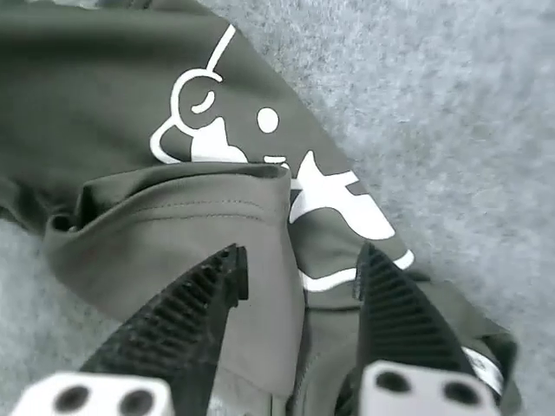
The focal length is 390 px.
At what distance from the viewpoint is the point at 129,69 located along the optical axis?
177 millimetres

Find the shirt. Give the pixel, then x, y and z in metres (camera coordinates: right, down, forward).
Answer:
(174,225), at (-0.045, 0.010, 0.182)

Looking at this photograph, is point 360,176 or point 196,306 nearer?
point 196,306

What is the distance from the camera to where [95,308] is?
0.199 m

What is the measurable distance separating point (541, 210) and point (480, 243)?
0.032 m

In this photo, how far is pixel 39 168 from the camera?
185 millimetres

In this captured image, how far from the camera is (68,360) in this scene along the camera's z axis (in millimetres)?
226

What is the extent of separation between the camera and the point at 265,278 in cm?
18.4

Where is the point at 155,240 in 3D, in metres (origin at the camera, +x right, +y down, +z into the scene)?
(-0.054, 0.017, 0.184)

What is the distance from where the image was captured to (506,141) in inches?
7.34

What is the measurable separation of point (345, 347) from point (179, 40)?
167mm

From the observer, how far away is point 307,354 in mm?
201

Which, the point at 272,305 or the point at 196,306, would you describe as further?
the point at 272,305

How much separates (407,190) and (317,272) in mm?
60

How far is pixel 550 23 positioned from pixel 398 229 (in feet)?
0.374

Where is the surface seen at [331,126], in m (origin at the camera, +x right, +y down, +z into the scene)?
(0.029, -0.037, 0.190)

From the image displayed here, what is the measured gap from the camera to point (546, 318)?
0.204 m
